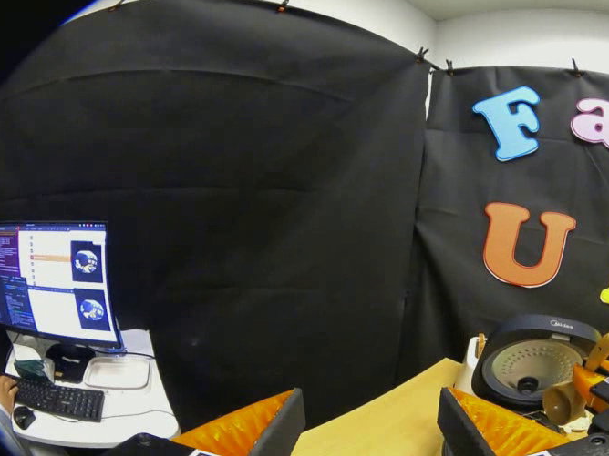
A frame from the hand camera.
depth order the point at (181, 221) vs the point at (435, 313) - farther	the point at (435, 313)
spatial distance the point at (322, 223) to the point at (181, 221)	39.3 centimetres
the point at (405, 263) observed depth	98.3 centimetres
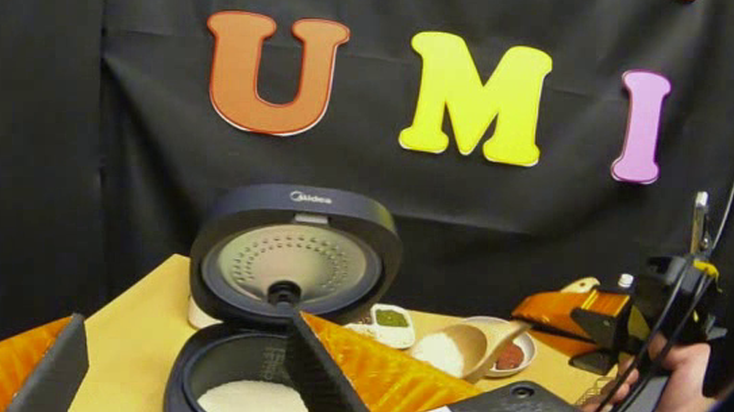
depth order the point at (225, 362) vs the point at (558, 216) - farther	the point at (558, 216)
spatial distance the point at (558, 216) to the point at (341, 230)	73.5 centimetres
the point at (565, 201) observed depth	93.0 centimetres
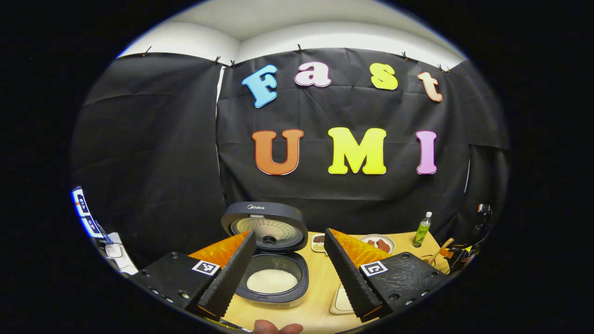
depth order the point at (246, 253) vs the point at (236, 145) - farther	the point at (236, 145)
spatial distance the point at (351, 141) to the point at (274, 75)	67.4 centimetres
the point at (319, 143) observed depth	77.2 centimetres
